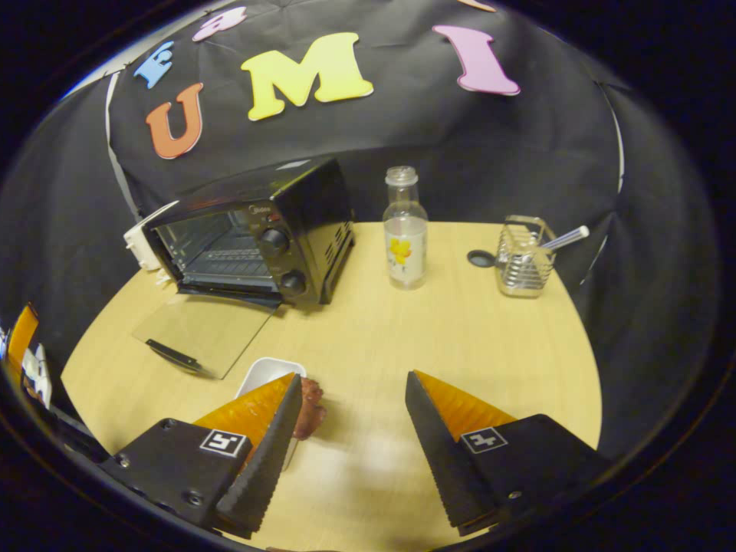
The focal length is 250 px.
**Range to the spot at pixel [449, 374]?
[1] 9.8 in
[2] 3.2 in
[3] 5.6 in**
1

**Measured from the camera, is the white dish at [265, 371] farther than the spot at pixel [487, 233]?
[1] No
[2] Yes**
1

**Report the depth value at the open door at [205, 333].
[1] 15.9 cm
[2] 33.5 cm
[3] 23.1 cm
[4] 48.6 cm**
2

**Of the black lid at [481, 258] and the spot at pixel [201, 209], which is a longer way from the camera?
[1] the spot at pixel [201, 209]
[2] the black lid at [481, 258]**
2

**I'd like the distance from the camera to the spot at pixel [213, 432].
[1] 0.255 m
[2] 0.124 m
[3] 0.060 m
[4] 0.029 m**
3

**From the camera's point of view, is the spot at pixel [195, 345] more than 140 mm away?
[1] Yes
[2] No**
1

